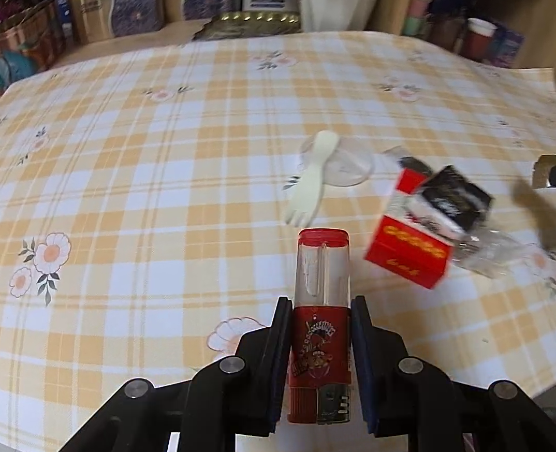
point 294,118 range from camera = 322 mm
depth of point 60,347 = 169 mm
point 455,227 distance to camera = 188 mm
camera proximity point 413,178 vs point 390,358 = Point 390,358
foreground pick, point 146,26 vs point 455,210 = Point 455,210
